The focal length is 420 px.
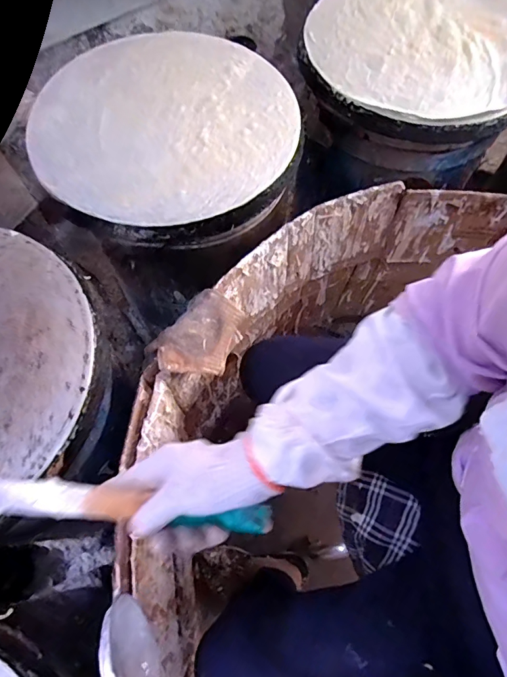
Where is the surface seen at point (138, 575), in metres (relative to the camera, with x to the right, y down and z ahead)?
(-0.124, 0.256, 0.458)

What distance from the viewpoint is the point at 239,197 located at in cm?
55.0

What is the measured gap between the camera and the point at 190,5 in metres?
1.056

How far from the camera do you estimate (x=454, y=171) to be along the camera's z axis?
748mm

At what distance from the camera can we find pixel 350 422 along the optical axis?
355mm

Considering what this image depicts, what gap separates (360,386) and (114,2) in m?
1.128

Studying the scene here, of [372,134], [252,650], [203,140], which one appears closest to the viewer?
[252,650]

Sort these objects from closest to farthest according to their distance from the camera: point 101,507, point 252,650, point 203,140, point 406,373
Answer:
point 406,373
point 101,507
point 252,650
point 203,140

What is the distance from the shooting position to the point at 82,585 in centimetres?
80.6

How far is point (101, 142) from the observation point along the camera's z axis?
0.584 meters

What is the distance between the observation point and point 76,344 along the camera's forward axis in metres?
0.474

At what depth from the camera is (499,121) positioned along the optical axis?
627 millimetres

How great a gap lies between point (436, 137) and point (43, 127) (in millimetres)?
574

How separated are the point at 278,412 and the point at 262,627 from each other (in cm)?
31.3

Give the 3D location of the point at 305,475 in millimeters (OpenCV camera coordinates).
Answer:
(44, 117, 361)

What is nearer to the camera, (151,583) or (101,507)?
(101,507)

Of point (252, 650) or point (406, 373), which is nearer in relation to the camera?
point (406, 373)

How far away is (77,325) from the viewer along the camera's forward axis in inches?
19.09

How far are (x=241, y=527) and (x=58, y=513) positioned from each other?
0.562ft

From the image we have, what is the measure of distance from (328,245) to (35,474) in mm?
557

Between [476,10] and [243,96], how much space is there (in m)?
0.419

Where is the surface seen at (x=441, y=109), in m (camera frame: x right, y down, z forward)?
(0.276, -0.336, 0.620)
